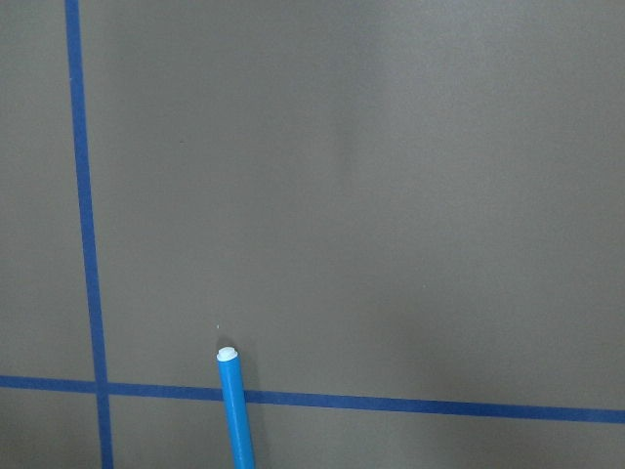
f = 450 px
Query: For this image, determine the depth of pixel (539, 88). Tell me briefly.
Result: Approximately 284 mm.
Query: Kindly provide the distance between pixel (506, 450) and pixel (424, 333). Tell me briefly.
Result: ~105 mm
Query: What's the z-distance of pixel (535, 406) from the camera? Tell me briefly.
Result: 314 mm, roughly.
Query: 100 mm — is pixel (45, 38) closer than that to the camera? (yes/no)
Result: No.
Query: Checking: how far is pixel (424, 333) from my camera right now? Tell me briefly.
Result: 315 mm, roughly.
Query: Depth reading at pixel (90, 338)? Answer in a sentence.
Result: The camera is 343 mm from pixel (90, 338).
Query: Is pixel (303, 113) more distant from the camera than 200 mm? (yes/no)
Result: Yes.
